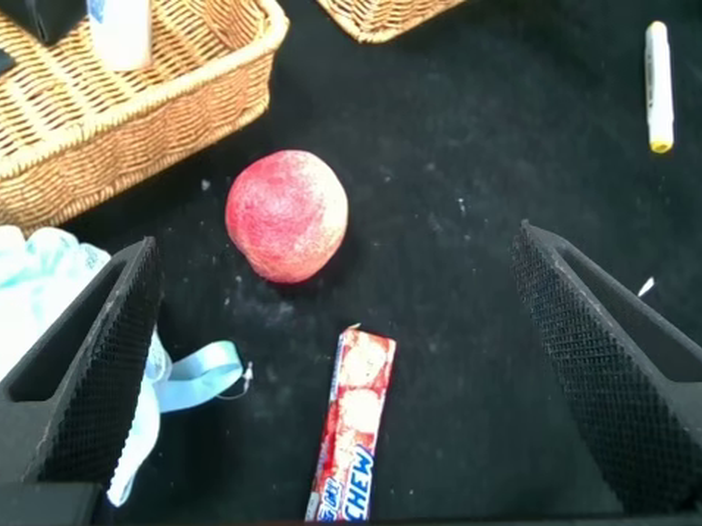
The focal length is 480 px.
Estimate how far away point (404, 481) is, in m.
0.26
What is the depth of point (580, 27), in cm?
44.2
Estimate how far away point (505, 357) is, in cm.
29.8
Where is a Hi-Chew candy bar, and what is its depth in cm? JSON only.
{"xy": [341, 491], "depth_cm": 23.2}
